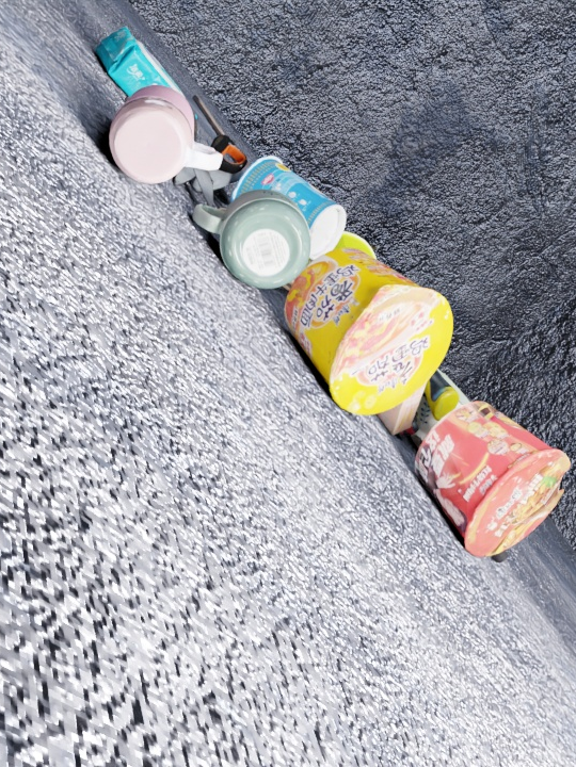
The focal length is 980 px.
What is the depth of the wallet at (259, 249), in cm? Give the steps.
Edge pixels: (261, 200), (260, 289)
True size ≈ 10.0 cm
Apparent size = √((261 − 260)² + (289 − 200)²) = 89 px
Depth = focal length × true size / apparent size = 980 × 10.0 / 89 = 110.1 cm
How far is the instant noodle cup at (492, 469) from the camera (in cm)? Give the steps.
Edge pixels: (436, 421), (539, 525)
True size ≈ 15.0 cm
Apparent size = √((539 − 436)² + (525 − 421)²) = 146 px
Depth = focal length × true size / apparent size = 980 × 15.0 / 146 = 100.7 cm
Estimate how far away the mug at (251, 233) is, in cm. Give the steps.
Edge pixels: (193, 220), (305, 220)
True size ≈ 10.5 cm
Apparent size = 305 − 193 = 112 px
Depth = focal length × true size / apparent size = 980 × 10.5 / 112 = 91.9 cm
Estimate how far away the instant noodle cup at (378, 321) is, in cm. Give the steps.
Edge pixels: (289, 288), (438, 369)
True size ≈ 16.0 cm
Apparent size = √((438 − 289)² + (369 − 288)²) = 170 px
Depth = focal length × true size / apparent size = 980 × 16.0 / 170 = 92.2 cm
